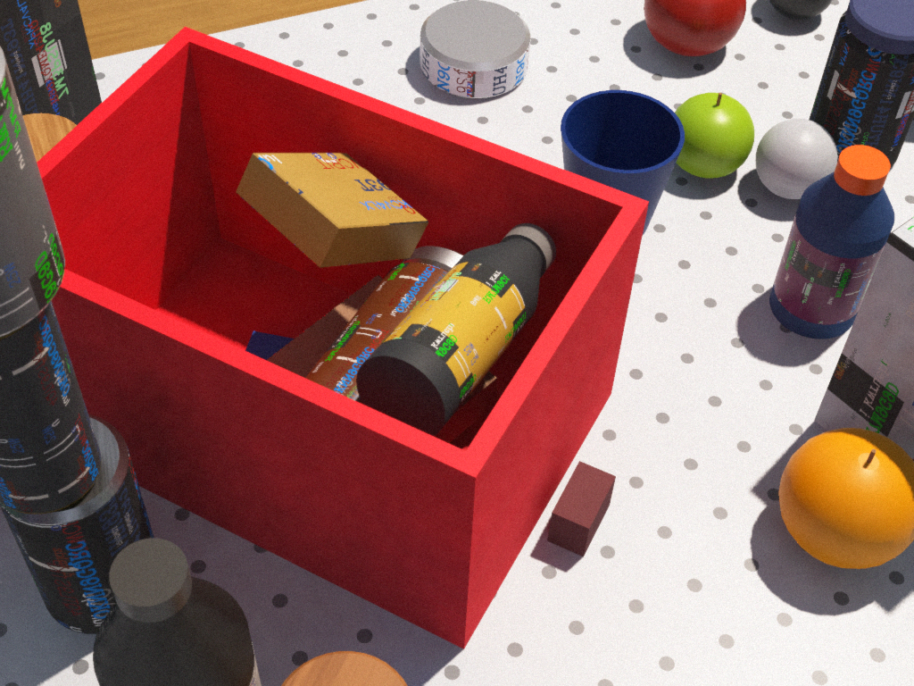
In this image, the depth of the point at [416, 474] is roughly 60.6 centimetres.
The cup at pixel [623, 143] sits 91.3 centimetres from the camera.
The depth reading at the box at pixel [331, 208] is 68.4 centimetres.
